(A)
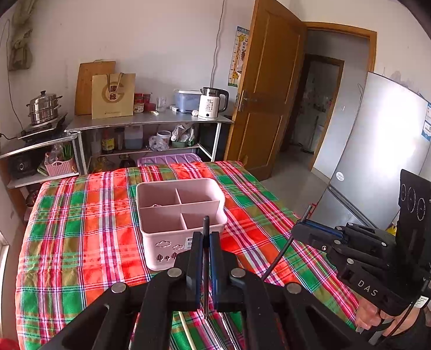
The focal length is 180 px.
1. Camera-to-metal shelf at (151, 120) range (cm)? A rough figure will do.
111cm
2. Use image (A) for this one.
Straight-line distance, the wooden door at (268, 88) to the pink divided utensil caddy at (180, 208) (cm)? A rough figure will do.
149cm
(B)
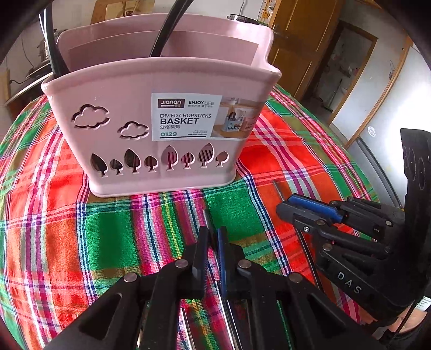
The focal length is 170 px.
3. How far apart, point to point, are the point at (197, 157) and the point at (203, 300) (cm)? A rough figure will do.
11cm
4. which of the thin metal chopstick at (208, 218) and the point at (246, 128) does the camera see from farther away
the thin metal chopstick at (208, 218)
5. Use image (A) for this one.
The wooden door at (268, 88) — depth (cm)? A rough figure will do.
142cm
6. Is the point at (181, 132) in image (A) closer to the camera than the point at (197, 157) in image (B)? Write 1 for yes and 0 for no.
0
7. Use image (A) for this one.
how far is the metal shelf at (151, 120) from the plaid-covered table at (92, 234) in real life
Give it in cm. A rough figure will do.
94cm
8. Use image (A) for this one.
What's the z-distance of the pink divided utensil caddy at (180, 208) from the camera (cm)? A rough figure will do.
30cm
